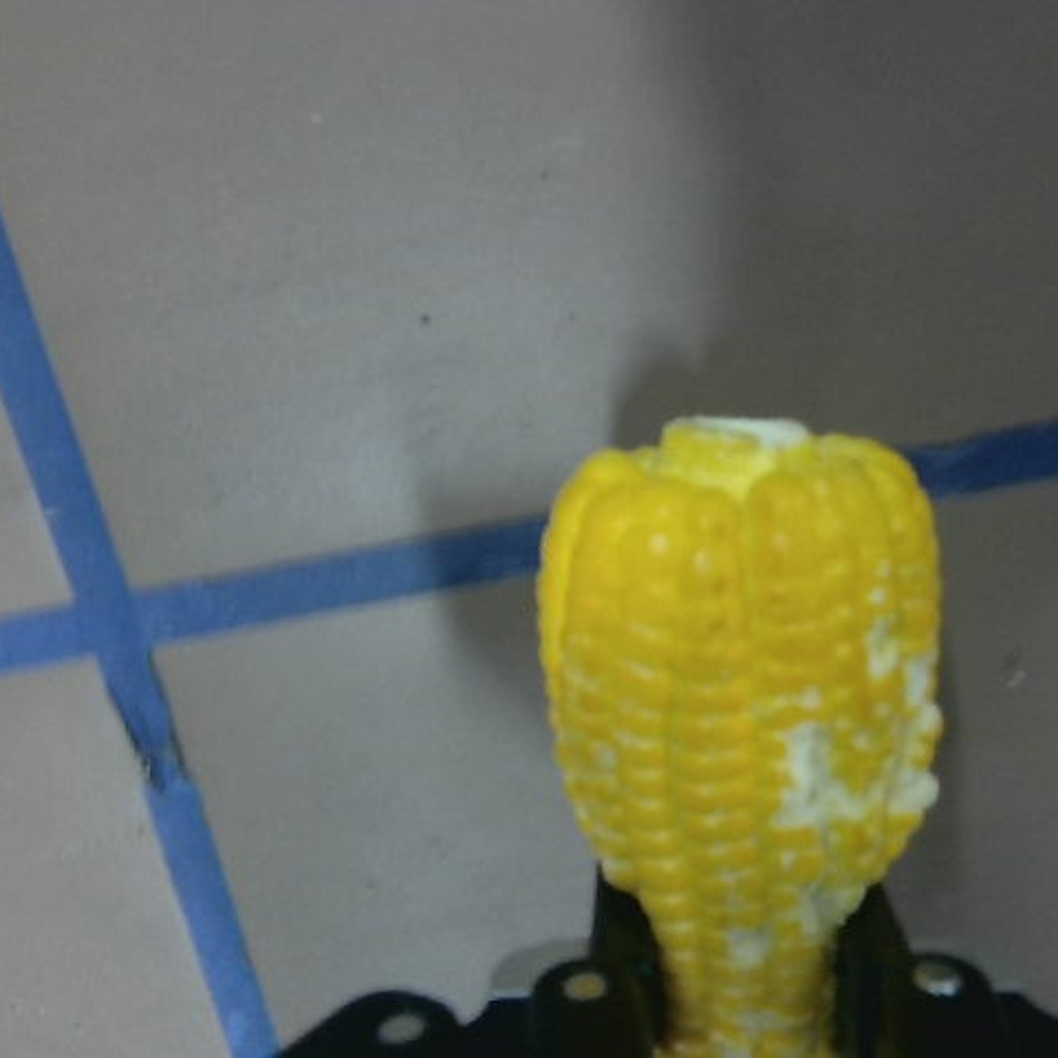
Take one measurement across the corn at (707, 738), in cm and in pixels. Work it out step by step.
Real size ≈ 4.9 cm
Edge pixels: (556, 741), (937, 735)
Apparent size = √((937 − 556)² + (741 − 735)²) = 381 px
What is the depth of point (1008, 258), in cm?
16.2
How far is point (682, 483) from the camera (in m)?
0.121
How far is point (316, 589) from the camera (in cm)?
17.5
